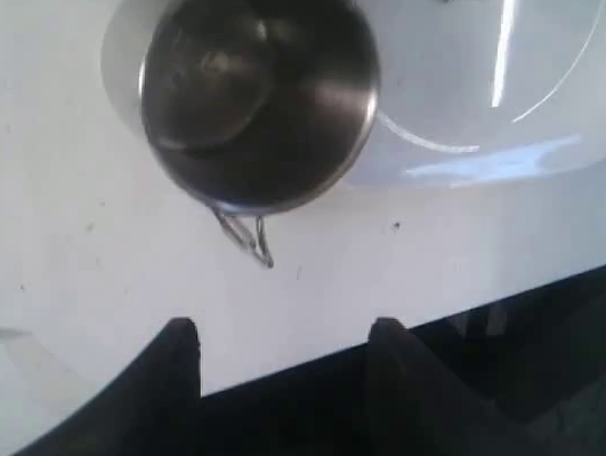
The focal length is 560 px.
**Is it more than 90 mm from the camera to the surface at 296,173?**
yes

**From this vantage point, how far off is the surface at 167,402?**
It's about 90 mm away.

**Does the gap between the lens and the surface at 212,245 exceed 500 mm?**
no

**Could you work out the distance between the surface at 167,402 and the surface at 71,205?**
I get 157 mm.

